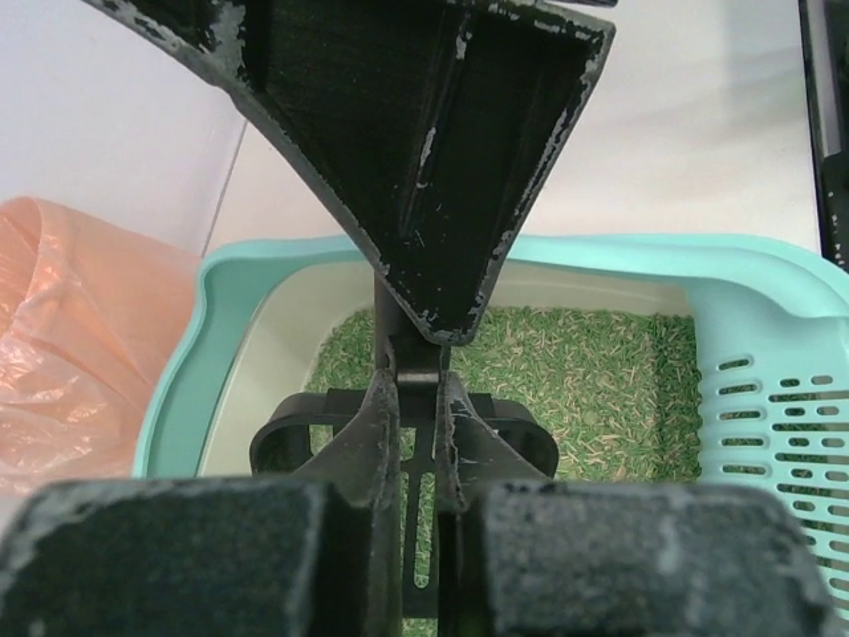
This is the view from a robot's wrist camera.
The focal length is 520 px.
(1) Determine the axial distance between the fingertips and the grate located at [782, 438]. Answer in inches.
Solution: That'd be 1.2 in.
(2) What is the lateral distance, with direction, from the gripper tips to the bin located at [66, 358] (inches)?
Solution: Probably 10.5 in to the left.
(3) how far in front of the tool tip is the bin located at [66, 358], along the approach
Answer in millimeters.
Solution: Estimated 142 mm.
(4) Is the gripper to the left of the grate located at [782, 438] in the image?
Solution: Yes
